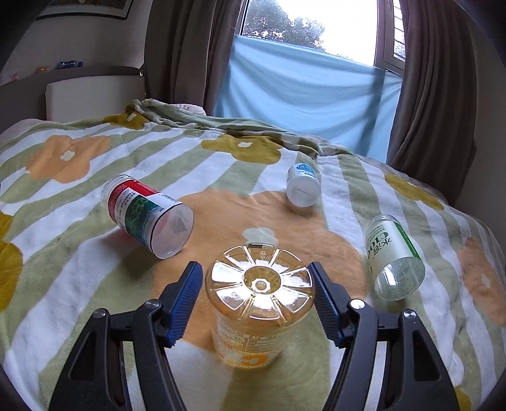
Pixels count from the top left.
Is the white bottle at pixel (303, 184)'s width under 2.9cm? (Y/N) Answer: N.
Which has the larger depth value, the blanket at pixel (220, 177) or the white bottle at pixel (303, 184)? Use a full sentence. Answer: Looking at the blanket at pixel (220, 177) and the white bottle at pixel (303, 184), the one further back is the blanket.
